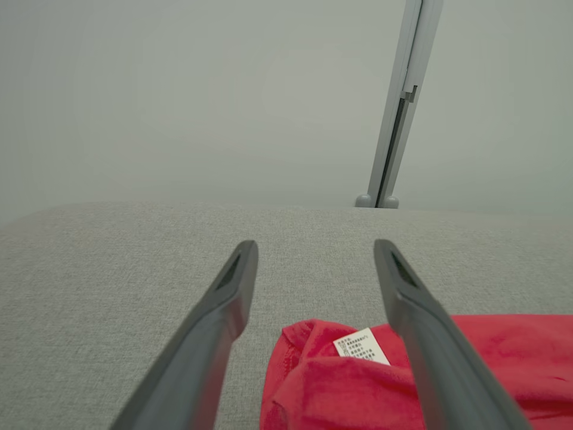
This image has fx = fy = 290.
Has the point at <510, 257> got more than 10 cm of space between it and the camera? Answer yes or no.
yes
From where the camera stands, is the point at <536, 364> or the point at <356, 178> closer?
point at <536, 364>
Is the point at <317, 187> less than 100 cm out from the lens? Answer yes or no.
yes
Camera-wise, the point at <241, 303> or the point at <28, 259>, which is closer?
point at <241, 303>
